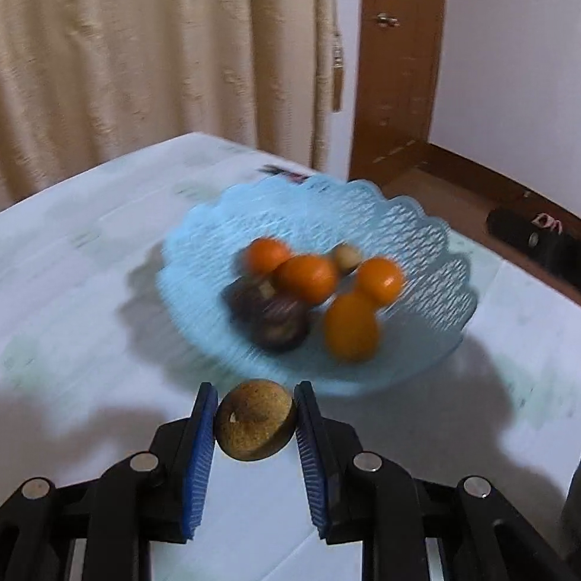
If a detector's box slid from the brown fruit seen at (255,426) onto the oranges by mistake, did it slide left or right?
Right

For someone behind the camera facing the same way, is the basket seen at (431,241) on their right-hand side?
Yes

Sorting the image centre and the basket seen at (431,241) by x ascending, which comes first, the centre or the object?
The centre

If the robot finishes with the brown fruit seen at (255,426) and moves on to the oranges, is its sideways motion in the image to the left or right?
Right

